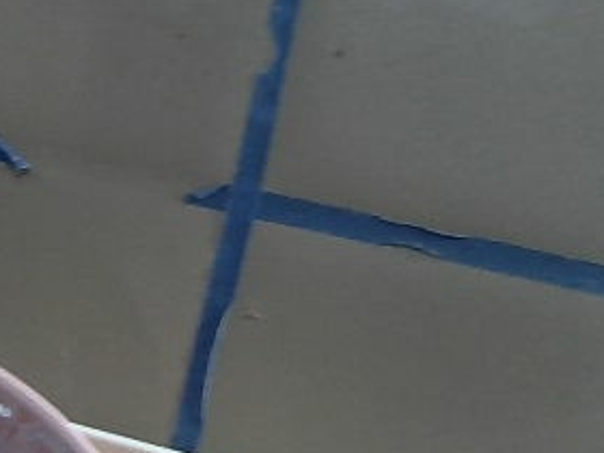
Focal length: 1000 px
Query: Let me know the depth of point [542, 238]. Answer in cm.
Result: 34.3 cm
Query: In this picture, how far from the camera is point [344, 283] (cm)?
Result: 33.9 cm
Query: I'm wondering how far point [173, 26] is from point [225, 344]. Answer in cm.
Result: 11.3 cm
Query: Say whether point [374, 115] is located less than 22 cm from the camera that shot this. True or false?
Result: False
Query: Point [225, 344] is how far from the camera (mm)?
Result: 334 mm
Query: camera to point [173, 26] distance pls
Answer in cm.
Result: 35.0 cm
